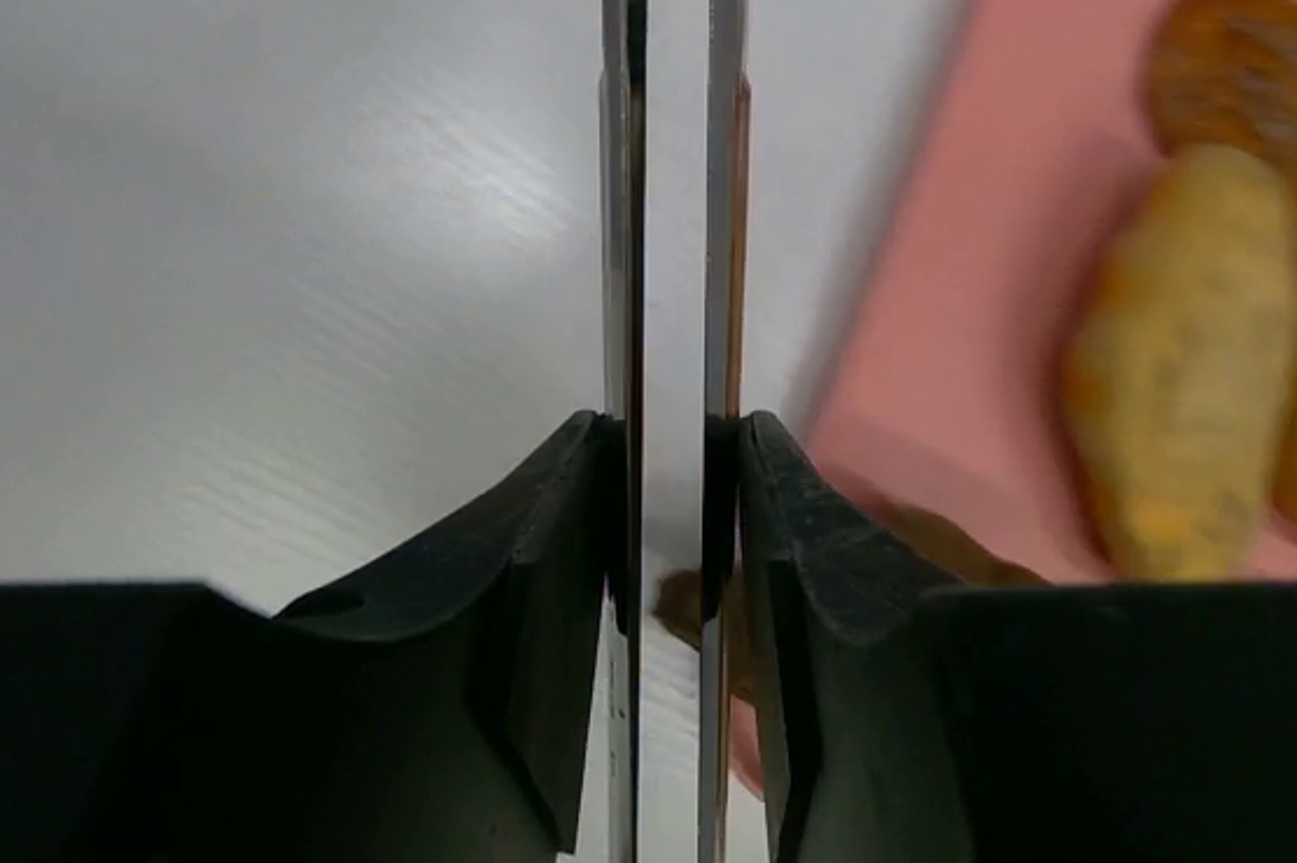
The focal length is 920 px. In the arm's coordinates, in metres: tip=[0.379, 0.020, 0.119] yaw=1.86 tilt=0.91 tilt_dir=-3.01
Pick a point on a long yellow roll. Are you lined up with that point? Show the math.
Long yellow roll: pixel (1195, 365)
Where the gripper would land, going straight down: (620, 382)
Gap right in the image ≈ 0.145 m
Gap up in the image ≈ 0.004 m
Image right, in the arm's axes = (cos(yaw), sin(yaw)) = (cos(1.86), sin(1.86)) = (-0.285, 0.958)
Image up, in the arm's axes = (-sin(yaw), cos(yaw)) = (-0.958, -0.285)
Move = gap right * image right + gap up * image up = 0.145 * (-0.285, 0.958) + 0.004 * (-0.958, -0.285) = (-0.045, 0.138) m
Target = tip + move = (0.379, 0.020) + (-0.045, 0.138) = (0.334, 0.158) m
Length of the move = sqrt((-0.045)^2 + 0.138^2) = 0.145 m
Lined up (within 0.02 m)? 0.145 >= 0.02, so no
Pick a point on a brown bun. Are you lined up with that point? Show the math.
Brown bun: pixel (1265, 99)
Where the gripper would land, going straight down: (620, 382)
Gap right in the image ≈ 0.177 m
Gap up in the image ≈ 0.077 m
Image right, in the arm's axes = (cos(yaw), sin(yaw)) = (cos(1.86), sin(1.86)) = (-0.285, 0.958)
Image up, in the arm's axes = (-sin(yaw), cos(yaw)) = (-0.958, -0.285)
Move = gap right * image right + gap up * image up = 0.177 * (-0.285, 0.958) + 0.077 * (-0.958, -0.285) = (-0.124, 0.148) m
Target = tip + move = (0.379, 0.020) + (-0.124, 0.148) = (0.255, 0.168) m
Length of the move = sqrt((-0.124)^2 + 0.148^2) = 0.193 m
Lined up (within 0.02 m)? 0.193 >= 0.02, so no
